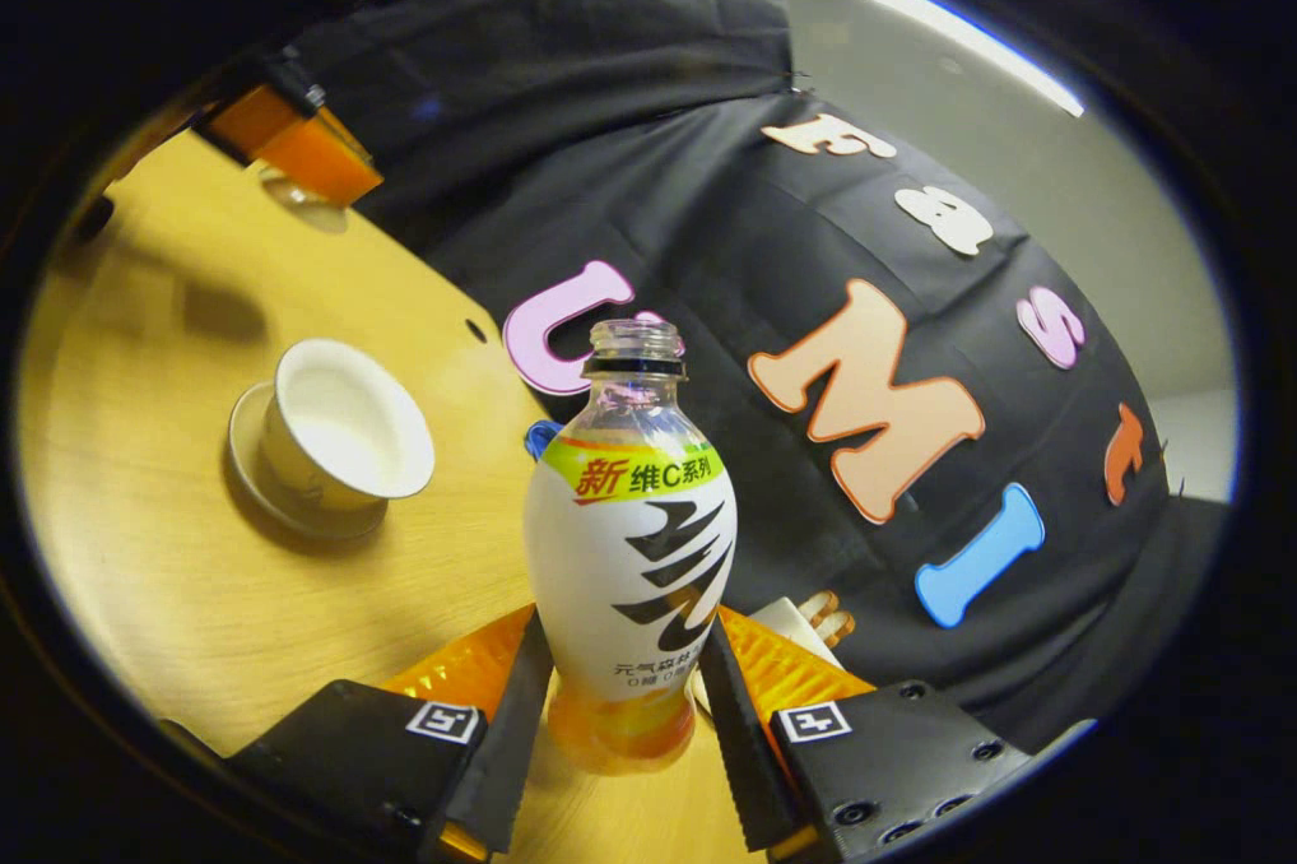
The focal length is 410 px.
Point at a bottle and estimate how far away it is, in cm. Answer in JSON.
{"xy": [632, 501], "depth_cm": 8.8}
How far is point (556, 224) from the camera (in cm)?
83.5
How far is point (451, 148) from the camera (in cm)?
60.7
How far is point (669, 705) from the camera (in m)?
0.107
